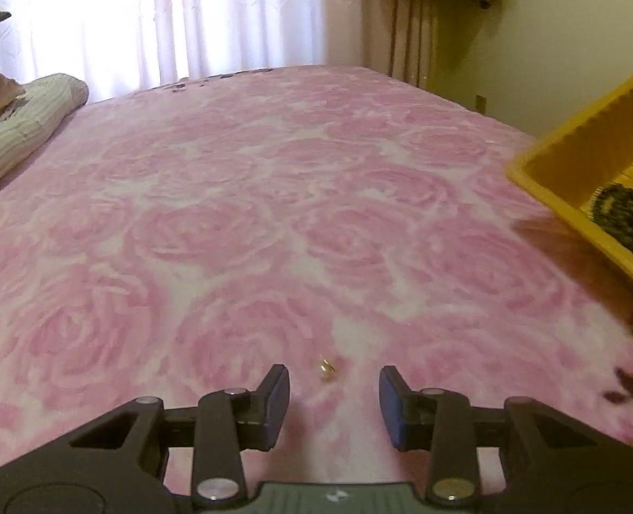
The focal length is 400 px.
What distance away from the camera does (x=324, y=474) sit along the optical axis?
0.140m

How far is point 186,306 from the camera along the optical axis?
0.769ft

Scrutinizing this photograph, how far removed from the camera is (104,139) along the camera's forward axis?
64.8 centimetres

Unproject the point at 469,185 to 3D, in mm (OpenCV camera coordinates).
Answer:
(147, -70, 366)

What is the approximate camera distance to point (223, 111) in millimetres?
732

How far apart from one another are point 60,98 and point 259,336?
38.34 inches

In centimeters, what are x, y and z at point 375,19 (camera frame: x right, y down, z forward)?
(26.8, -114.9, 168.4)

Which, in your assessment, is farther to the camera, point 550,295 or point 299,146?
point 299,146

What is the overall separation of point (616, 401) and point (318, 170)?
35.2cm

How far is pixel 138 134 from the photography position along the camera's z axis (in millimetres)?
645

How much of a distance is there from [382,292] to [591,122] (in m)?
0.230

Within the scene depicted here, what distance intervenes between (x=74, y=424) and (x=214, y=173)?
0.331 m

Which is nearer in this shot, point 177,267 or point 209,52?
point 177,267

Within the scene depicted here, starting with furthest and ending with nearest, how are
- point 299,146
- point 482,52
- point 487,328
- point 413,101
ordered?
point 482,52 → point 413,101 → point 299,146 → point 487,328

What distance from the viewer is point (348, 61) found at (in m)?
1.782

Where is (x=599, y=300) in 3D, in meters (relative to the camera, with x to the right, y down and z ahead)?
(0.184, 0.027, 0.214)

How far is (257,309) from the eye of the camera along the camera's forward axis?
0.231 metres

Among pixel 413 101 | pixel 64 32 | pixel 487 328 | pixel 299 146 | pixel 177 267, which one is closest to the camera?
pixel 487 328

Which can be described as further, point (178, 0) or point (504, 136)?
point (178, 0)

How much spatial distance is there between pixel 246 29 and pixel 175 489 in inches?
72.93

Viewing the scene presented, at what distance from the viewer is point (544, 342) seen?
191 millimetres

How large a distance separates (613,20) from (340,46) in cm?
121.9

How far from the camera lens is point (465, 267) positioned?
0.256m
